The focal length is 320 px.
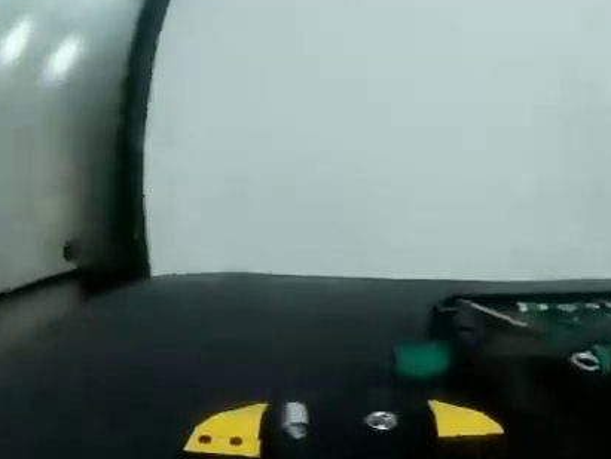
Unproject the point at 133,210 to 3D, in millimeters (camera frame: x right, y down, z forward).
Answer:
(-340, -47, 552)

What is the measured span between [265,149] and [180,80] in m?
0.245

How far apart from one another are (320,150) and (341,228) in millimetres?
130

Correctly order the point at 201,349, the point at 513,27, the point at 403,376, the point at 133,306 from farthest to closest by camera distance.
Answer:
the point at 513,27 > the point at 133,306 > the point at 201,349 > the point at 403,376

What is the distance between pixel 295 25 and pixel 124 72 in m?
0.349

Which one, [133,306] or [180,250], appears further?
[180,250]

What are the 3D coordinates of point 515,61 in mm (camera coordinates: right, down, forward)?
(358, -322, 416)

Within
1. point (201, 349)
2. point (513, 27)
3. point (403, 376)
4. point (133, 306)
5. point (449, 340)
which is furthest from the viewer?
point (513, 27)

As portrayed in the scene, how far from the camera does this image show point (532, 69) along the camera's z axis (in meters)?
0.409

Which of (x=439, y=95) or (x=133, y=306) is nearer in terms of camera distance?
(x=133, y=306)

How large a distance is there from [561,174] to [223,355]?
579 mm

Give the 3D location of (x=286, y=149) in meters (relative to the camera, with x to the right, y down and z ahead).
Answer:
(-0.034, -0.132, 0.508)

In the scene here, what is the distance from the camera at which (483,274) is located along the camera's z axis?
0.458 m

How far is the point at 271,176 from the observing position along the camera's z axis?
51.7 cm

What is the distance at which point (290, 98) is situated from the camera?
0.501 metres

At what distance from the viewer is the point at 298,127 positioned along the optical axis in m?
0.502

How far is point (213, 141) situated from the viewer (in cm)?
53.2

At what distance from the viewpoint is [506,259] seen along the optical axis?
448 mm

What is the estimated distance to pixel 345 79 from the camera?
0.481 metres

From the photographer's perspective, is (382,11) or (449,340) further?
(382,11)

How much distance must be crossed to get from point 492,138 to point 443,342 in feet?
1.390

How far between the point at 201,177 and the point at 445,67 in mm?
462

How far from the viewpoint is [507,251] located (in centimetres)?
44.6
